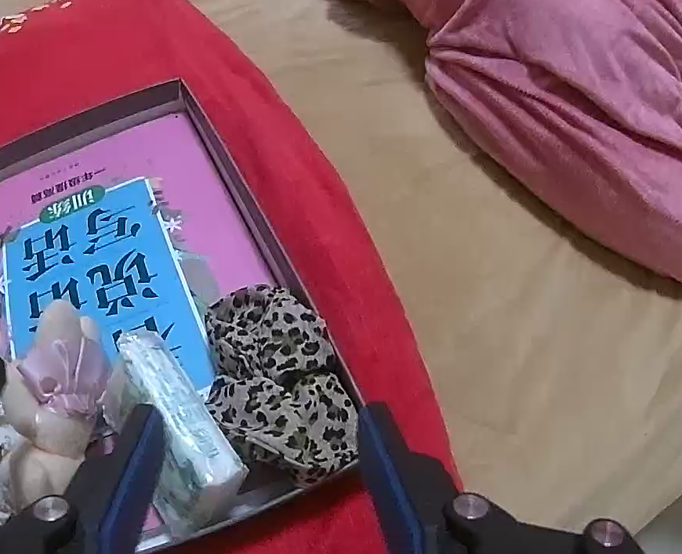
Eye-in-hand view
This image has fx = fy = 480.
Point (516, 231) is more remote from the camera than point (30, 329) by 70 millimetres.
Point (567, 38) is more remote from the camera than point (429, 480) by 188 millimetres.
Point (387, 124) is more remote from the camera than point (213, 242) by 85 millimetres.
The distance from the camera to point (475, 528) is 72 millimetres.
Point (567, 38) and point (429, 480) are 310 millimetres apart.
